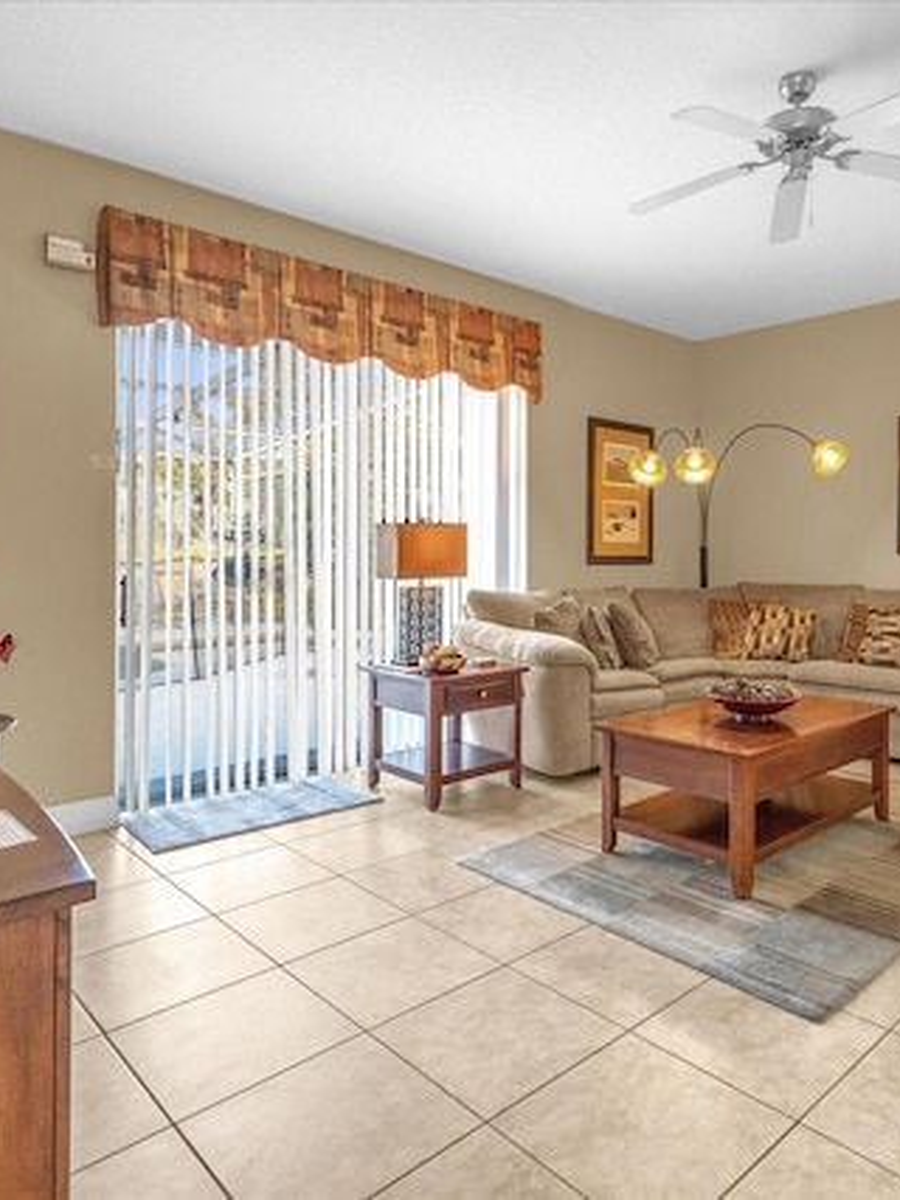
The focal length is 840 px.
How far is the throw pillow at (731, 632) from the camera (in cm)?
543.0
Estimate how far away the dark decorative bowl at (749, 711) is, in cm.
325.5
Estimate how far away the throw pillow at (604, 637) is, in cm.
484.0
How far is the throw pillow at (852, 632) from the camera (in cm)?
508.2
